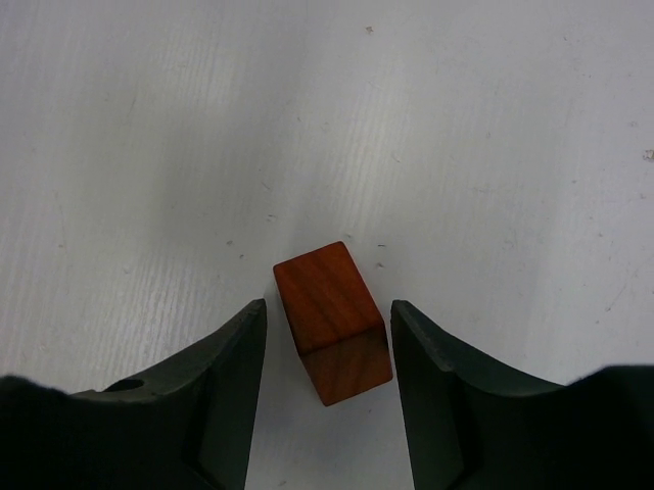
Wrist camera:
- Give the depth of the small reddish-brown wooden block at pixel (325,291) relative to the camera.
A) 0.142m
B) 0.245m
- A
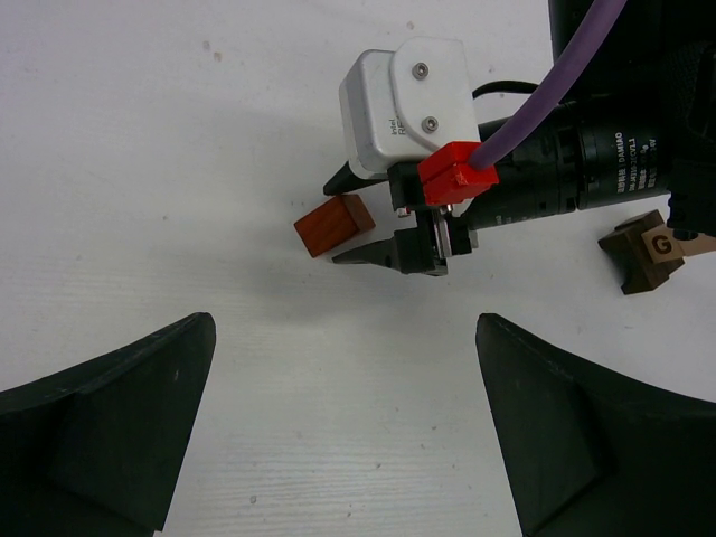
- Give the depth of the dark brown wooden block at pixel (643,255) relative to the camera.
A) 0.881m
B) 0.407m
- B
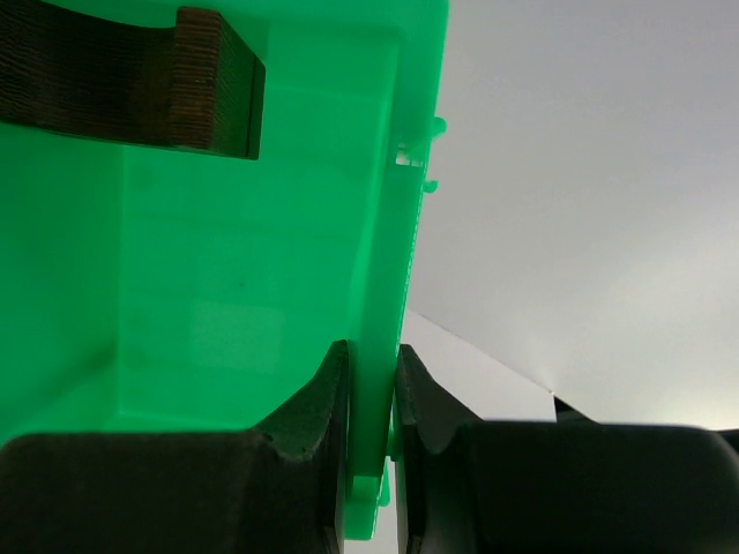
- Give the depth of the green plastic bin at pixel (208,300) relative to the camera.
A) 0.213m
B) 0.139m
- A
